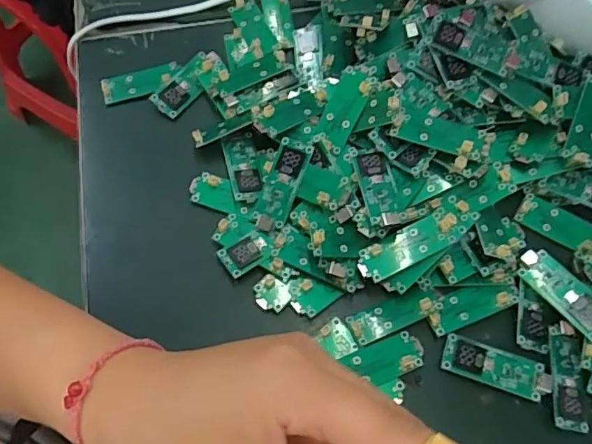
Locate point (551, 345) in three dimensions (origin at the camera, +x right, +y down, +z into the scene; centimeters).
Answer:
(12.7, 6.2, 26.5)

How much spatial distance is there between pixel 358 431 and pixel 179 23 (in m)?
0.30

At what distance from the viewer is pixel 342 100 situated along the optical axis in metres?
0.29

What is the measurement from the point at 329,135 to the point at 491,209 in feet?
0.32

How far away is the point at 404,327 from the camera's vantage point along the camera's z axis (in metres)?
0.27

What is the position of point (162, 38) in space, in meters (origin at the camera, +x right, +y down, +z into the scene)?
(-0.088, -0.122, 0.352)

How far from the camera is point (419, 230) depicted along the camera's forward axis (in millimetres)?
274

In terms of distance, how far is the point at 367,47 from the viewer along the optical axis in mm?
309

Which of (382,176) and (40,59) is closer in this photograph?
(382,176)

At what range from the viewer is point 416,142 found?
0.28m

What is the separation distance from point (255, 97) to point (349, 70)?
0.193 feet

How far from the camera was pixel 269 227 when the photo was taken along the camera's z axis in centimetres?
28.5

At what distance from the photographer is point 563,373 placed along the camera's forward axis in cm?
26.0

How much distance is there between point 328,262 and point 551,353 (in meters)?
0.12

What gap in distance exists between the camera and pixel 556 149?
0.957 feet

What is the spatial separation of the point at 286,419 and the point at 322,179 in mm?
149

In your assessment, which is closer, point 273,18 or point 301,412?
point 301,412

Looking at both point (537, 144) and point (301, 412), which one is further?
point (537, 144)

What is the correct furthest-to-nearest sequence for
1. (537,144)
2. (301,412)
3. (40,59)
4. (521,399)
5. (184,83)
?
(40,59) → (184,83) → (537,144) → (521,399) → (301,412)

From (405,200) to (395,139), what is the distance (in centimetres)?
3.3

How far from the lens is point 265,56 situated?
33.1cm

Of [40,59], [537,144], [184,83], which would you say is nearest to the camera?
[537,144]

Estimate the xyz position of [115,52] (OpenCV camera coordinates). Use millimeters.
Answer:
(-117, -110, 345)
